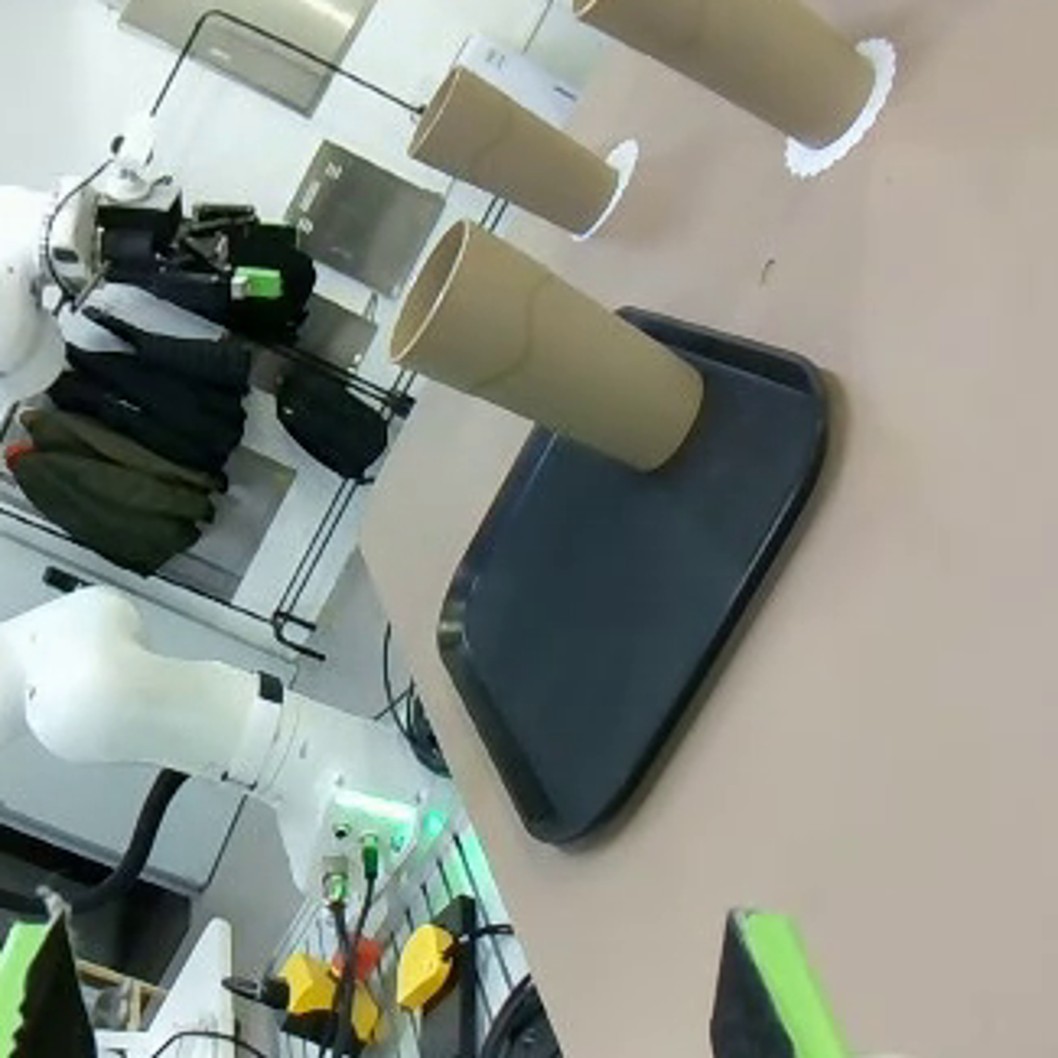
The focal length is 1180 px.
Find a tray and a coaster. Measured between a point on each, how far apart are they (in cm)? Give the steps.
Tray: at (626, 581), depth: about 61.6 cm
Coaster: at (812, 157), depth: about 60.4 cm
Offset across the image: about 26.8 cm
Depth offset = 61.6 - 60.4 = 1.2 cm
Distance = sqrt(offset across the image^2 + depth offset^2) = sqrt(26.8^2 + 1.2^2) = 26.8 cm
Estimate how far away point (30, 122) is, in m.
3.889
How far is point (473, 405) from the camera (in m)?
1.017
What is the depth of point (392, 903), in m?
1.061
